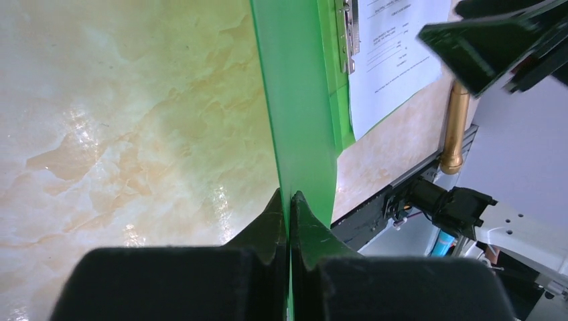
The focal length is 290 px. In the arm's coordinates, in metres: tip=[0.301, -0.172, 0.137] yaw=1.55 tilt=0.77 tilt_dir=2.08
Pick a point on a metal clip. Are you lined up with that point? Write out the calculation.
Metal clip: pixel (343, 25)
Where the gripper would land if it went straight down: (189, 126)
Error right in the image ≈ 0.173 m
Error up in the image ≈ 0.068 m
Image right, in the arm's axes = (cos(yaw), sin(yaw)) = (cos(1.55), sin(1.55)) = (0.021, 1.000)
Image up, in the arm's axes = (-sin(yaw), cos(yaw)) = (-1.000, 0.021)
Move = error right × image right + error up × image up = 0.173 × (0.021, 1.000) + 0.068 × (-1.000, 0.021) = (-0.064, 0.174) m
Goal = tip + move = (0.301, -0.172) + (-0.064, 0.174) = (0.237, 0.002) m
Distance to move = √((-0.064)² + 0.174²) = 0.185 m
Lined up (within 0.02 m)? 0.185 ≥ 0.02, so no
